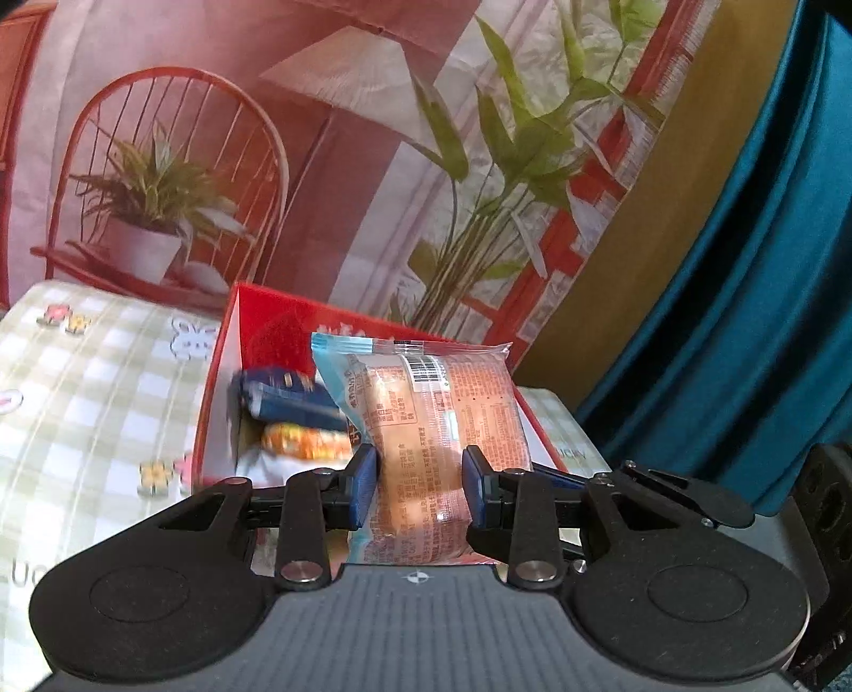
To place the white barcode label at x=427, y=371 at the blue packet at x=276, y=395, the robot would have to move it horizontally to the left in the image.
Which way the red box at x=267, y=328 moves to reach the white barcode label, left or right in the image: right.
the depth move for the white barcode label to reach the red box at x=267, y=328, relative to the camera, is farther
